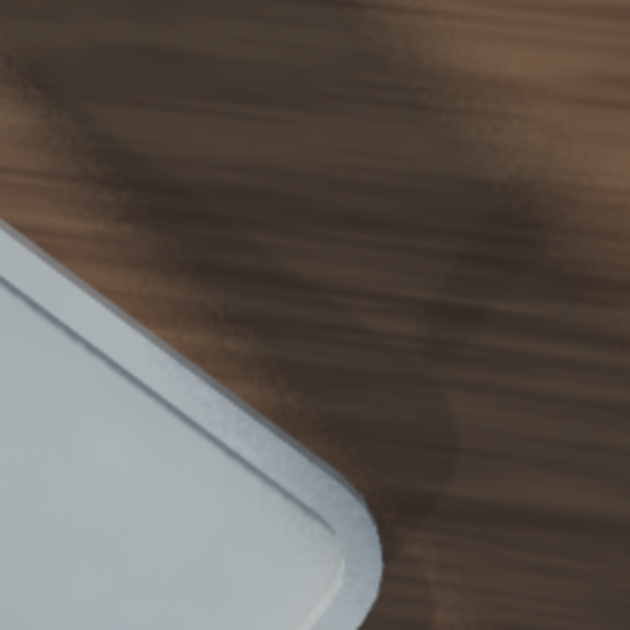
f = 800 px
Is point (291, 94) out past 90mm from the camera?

yes

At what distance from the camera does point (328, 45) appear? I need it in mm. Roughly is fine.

184mm

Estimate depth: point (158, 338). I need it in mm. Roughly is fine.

181mm

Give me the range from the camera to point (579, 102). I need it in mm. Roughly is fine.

183mm

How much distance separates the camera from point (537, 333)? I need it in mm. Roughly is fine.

180mm

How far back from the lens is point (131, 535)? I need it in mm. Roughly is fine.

177mm

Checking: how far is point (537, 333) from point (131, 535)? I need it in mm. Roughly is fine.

102mm

